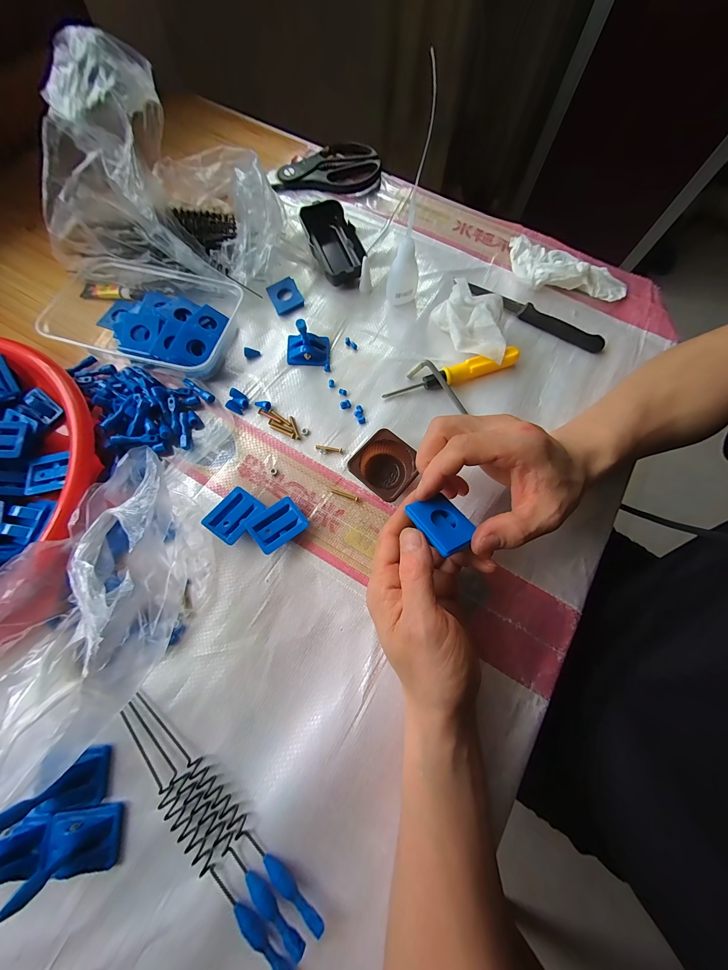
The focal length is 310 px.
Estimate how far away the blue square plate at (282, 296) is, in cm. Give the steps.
Endpoints: (278, 281), (293, 312)
Physical span ≈ 3.9 cm
Span in the image = √((293 − 278)² + (312 − 281)²) = 34 px
Distance from the camera = focal length × physical span ÷ span in the image = 310 × 3.9 ÷ 34 = 35.6 cm
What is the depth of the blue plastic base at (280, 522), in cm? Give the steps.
Endpoints: (253, 540), (300, 509)
Physical span ≈ 4.9 cm
Span in the image = √((300 − 253)² + (540 − 509)²) = 56 px
Distance from the camera = focal length × physical span ÷ span in the image = 310 × 4.9 ÷ 56 = 27.1 cm
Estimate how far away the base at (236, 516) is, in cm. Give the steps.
Endpoints: (251, 494), (215, 535)
Physical span ≈ 4.8 cm
Span in the image = √((251 − 215)² + (535 − 494)²) = 55 px
Distance from the camera = focal length × physical span ÷ span in the image = 310 × 4.8 ÷ 55 = 27.1 cm
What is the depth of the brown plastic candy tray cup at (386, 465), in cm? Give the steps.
Endpoints: (362, 444), (409, 486)
Physical span ≈ 5.8 cm
Span in the image = √((409 − 362)² + (486 − 444)²) = 63 px
Distance from the camera = focal length × physical span ÷ span in the image = 310 × 5.8 ÷ 63 = 28.5 cm
